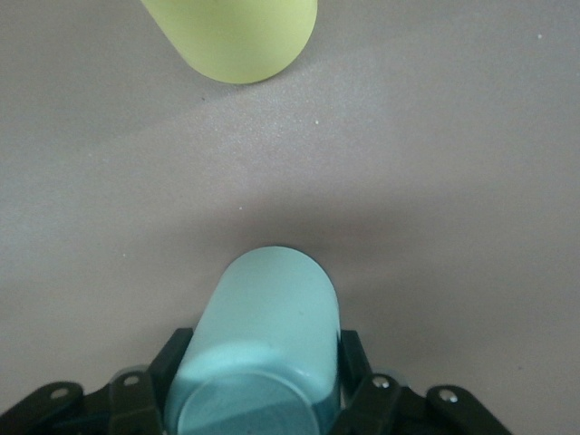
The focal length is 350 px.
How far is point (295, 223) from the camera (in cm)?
18.2
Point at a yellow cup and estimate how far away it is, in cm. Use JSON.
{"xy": [236, 41], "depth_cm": 13.3}
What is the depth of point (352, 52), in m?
0.170
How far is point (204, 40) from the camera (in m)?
0.131
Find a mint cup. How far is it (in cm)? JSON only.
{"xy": [258, 371], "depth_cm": 10.9}
